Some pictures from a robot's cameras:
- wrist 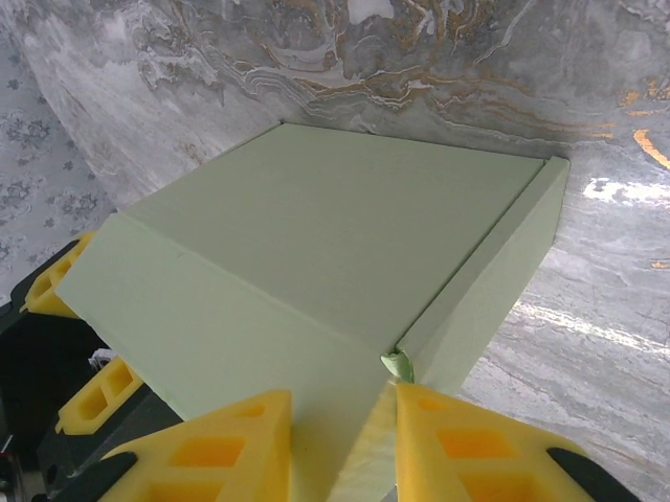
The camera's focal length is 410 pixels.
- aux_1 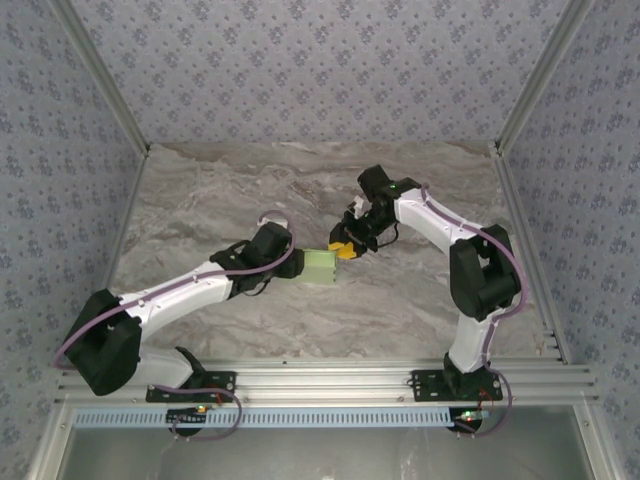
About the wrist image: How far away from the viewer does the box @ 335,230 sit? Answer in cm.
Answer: The range from the camera to the box @ 335,230 is 13.6 centimetres.
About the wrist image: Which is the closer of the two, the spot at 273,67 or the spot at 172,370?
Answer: Between the spot at 273,67 and the spot at 172,370, the lens is nearest to the spot at 172,370.
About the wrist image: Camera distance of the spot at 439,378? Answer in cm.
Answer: The spot at 439,378 is at a depth of 11.2 centimetres.
